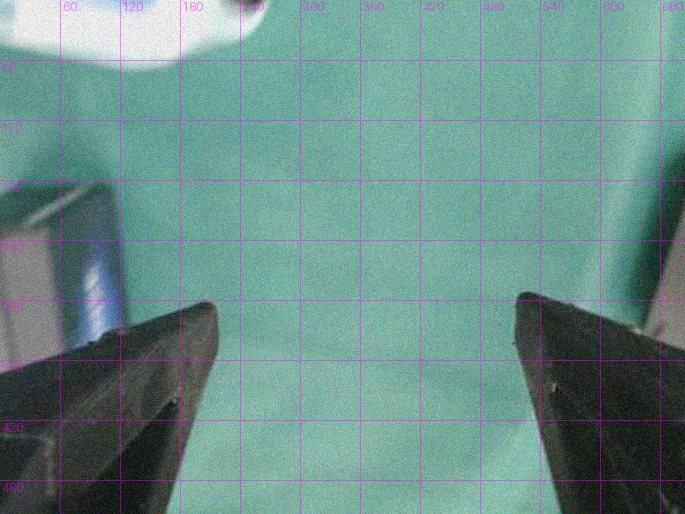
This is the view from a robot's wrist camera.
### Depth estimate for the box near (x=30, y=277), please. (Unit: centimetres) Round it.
around 36 centimeters

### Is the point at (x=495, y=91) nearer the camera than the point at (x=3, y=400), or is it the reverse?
the point at (x=3, y=400)

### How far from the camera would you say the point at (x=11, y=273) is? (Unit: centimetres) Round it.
around 36 centimeters

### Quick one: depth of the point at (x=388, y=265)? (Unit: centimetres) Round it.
around 44 centimeters

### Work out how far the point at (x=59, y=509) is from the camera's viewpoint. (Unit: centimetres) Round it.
around 10 centimeters

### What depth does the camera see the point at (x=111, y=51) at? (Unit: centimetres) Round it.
around 27 centimeters

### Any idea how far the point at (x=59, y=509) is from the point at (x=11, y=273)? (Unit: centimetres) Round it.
around 27 centimeters

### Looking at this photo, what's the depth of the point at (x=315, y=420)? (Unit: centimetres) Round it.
around 47 centimeters

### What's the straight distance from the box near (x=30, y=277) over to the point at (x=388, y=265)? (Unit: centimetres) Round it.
around 17 centimeters

